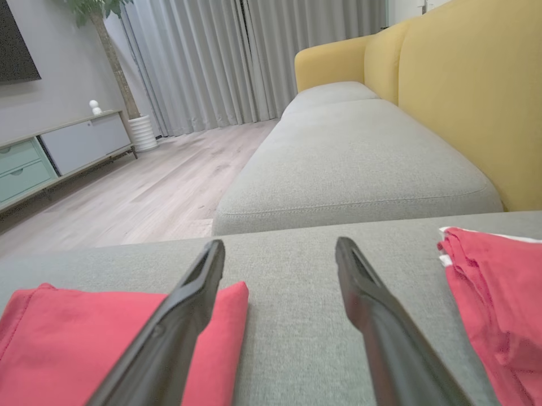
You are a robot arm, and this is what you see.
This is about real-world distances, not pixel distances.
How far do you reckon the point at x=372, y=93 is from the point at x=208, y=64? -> 2.57 m
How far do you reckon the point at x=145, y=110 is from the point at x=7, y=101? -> 1.68 m
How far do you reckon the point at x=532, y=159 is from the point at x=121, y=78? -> 3.56 m
